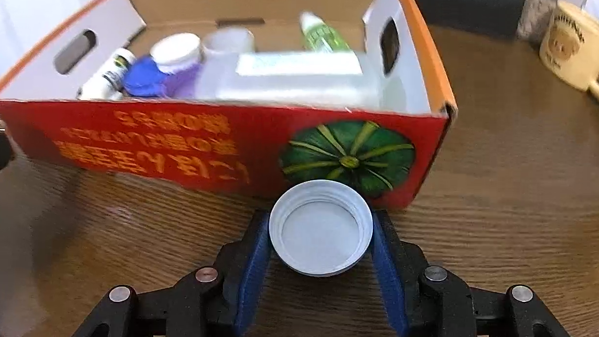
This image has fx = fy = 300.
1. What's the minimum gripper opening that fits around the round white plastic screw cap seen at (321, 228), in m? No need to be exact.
It measures about 0.04 m.
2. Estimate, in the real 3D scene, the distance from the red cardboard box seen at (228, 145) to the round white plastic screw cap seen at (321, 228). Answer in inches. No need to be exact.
It's about 2 in.
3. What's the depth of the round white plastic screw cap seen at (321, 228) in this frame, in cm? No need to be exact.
12 cm, roughly.
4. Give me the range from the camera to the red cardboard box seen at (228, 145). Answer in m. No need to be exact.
0.12 m or so.
